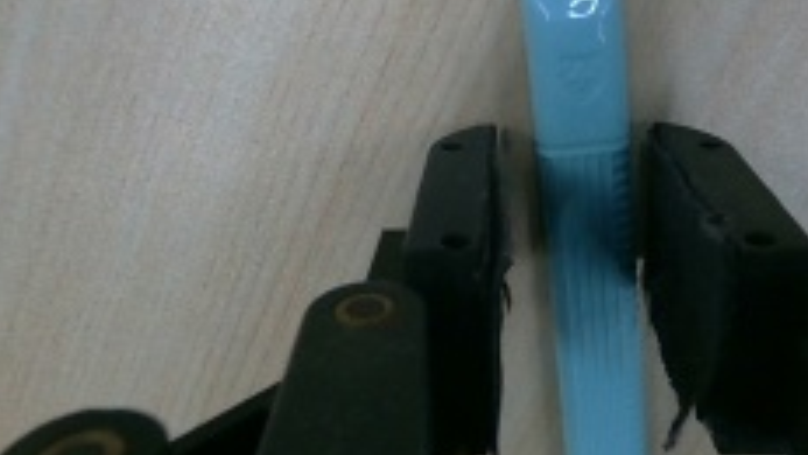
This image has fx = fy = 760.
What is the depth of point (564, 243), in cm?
9.4
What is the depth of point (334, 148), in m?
0.110
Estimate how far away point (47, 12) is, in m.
0.103
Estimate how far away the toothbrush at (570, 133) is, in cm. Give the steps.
Actual size ~ 1.1 cm
Endpoints: (536, 136), (627, 129)
Apparent size = sqrt((627 - 536)**2 + (136 - 129)**2) = 91 px
Distance = focal length * actual size / apparent size = 760 * 1.1 / 91 = 9.2 cm
